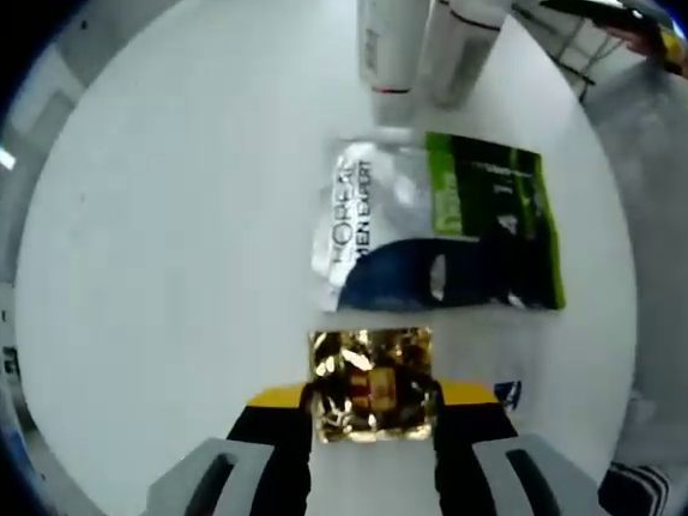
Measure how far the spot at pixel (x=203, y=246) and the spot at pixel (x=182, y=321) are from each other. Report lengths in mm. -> Around 49 mm, point to point.
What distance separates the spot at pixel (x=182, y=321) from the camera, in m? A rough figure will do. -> The spot at pixel (x=182, y=321) sits about 0.13 m away.
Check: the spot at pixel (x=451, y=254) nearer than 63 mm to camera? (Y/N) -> N.
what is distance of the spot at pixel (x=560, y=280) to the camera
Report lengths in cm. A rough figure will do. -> I'd say 12 cm.
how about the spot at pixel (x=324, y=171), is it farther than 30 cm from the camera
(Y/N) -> N.
